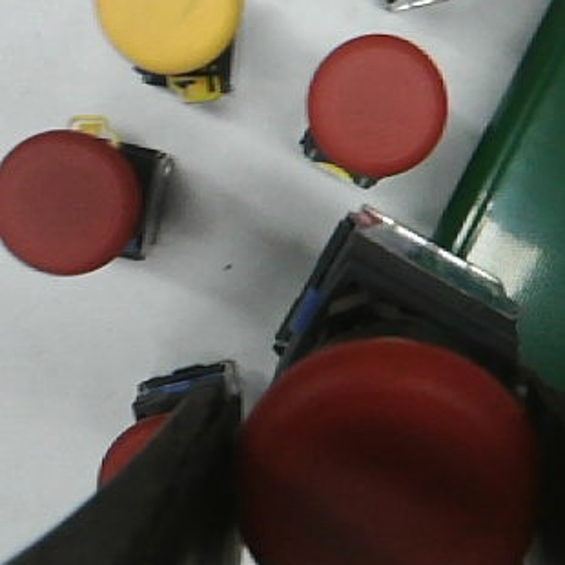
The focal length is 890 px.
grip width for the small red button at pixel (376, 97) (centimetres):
4
